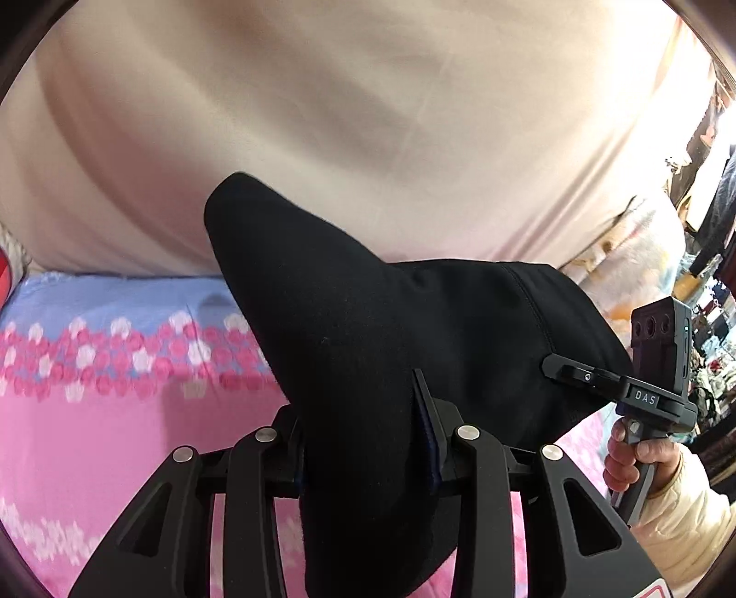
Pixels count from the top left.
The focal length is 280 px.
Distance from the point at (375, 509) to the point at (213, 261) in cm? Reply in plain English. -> Best guess: 42.4 centimetres.
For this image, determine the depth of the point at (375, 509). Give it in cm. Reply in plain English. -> Maybe 8.4 centimetres.
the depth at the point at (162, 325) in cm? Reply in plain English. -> Around 34.0 centimetres.
